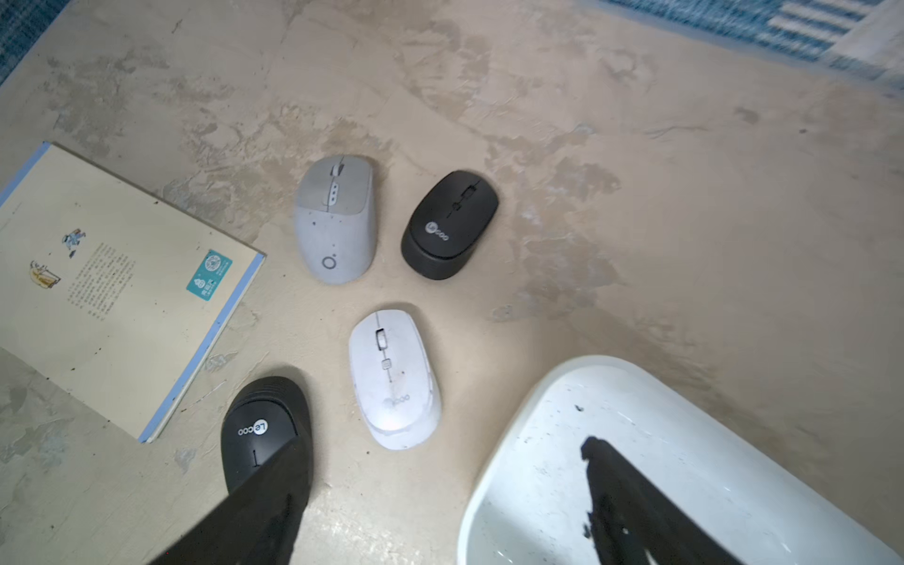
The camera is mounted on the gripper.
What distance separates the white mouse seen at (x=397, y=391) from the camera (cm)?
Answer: 23.3
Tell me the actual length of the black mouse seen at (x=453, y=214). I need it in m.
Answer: 0.099
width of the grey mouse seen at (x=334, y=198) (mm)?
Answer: 64
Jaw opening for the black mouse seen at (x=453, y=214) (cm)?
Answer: 5.7
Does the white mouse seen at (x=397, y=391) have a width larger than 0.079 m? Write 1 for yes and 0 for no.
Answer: 0
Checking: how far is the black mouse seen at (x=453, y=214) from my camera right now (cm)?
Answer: 26.9
